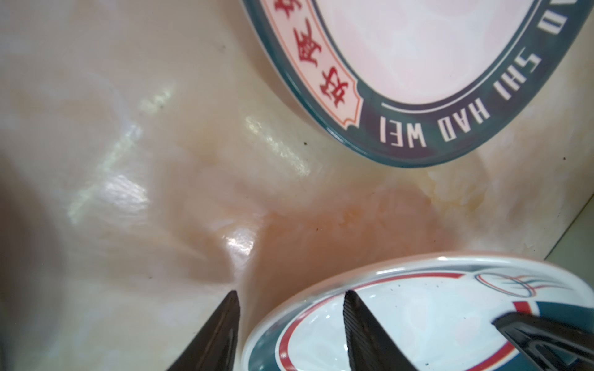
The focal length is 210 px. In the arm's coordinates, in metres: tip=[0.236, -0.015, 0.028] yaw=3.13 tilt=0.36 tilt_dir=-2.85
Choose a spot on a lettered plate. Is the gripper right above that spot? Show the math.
Lettered plate: pixel (413, 76)
Spot straight below the gripper: (278, 271)
Offset right in the picture ≈ 0.064 m
Offset up in the picture ≈ 0.090 m
Picture right, in the arm's axes = (cos(yaw), sin(yaw)) = (cos(3.13), sin(3.13)) = (-1.000, 0.012)
Picture up, in the arm's axes = (-sin(yaw), cos(yaw)) = (-0.012, -1.000)
Move = offset right × picture right + offset up × picture up = 0.064 × (-1.000, 0.012) + 0.090 × (-0.012, -1.000) = (-0.065, -0.089) m
Goal = tip + move = (0.236, -0.015) + (-0.065, -0.089) = (0.171, -0.104) m
Length of the move = √((-0.065)² + (-0.089)²) = 0.110 m
Lined up (within 0.02 m)? 0.110 ≥ 0.02, so no
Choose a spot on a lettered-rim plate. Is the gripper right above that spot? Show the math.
Lettered-rim plate: pixel (405, 134)
Spot straight below the gripper: (278, 271)
Offset right in the picture ≈ 0.057 m
Offset up in the picture ≈ 0.067 m
Picture right, in the arm's axes = (cos(yaw), sin(yaw)) = (cos(3.13), sin(3.13)) = (-1.000, 0.012)
Picture up, in the arm's axes = (-sin(yaw), cos(yaw)) = (-0.012, -1.000)
Move = offset right × picture right + offset up × picture up = 0.057 × (-1.000, 0.012) + 0.067 × (-0.012, -1.000) = (-0.058, -0.066) m
Goal = tip + move = (0.236, -0.015) + (-0.058, -0.066) = (0.178, -0.081) m
Length of the move = √((-0.058)² + (-0.066)²) = 0.088 m
Lined up (within 0.02 m)? 0.088 ≥ 0.02, so no
